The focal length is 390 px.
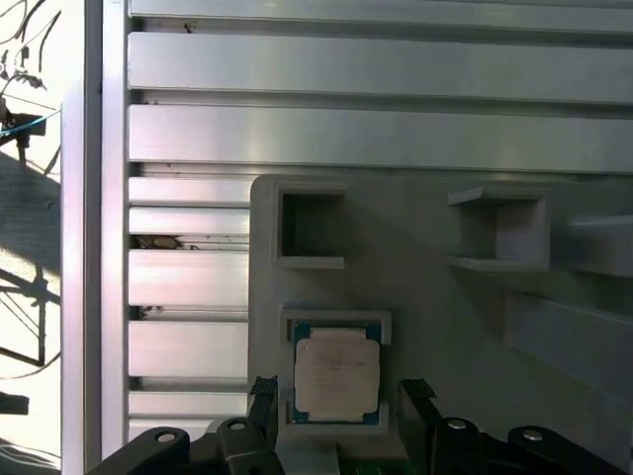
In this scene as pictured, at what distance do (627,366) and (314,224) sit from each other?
0.144 metres

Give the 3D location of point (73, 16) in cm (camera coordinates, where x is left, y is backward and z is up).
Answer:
(13.2, -21.0, 12.2)

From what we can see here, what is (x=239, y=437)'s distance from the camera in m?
0.099

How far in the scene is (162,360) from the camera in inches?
8.57

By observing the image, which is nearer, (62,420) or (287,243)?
(287,243)

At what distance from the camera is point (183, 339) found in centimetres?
21.8

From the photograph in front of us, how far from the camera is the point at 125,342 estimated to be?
0.217 m

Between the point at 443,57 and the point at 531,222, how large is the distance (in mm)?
104

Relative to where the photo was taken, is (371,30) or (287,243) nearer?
(287,243)

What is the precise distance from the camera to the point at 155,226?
0.217 metres

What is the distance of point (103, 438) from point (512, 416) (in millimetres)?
231

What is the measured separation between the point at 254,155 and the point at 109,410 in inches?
6.46

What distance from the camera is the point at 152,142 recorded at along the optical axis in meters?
0.214

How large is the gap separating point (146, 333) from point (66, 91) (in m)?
0.140

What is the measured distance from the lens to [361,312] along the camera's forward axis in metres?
0.201

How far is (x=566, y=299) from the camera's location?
217 mm

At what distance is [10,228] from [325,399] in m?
1.198

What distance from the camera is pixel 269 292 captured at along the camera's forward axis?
8.33 inches

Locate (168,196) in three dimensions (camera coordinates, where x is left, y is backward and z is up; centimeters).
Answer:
(8.2, -21.6, 2.5)

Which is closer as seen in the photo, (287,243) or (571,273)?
(287,243)

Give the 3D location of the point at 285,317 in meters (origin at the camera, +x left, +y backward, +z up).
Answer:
(0.016, -0.200, -0.038)
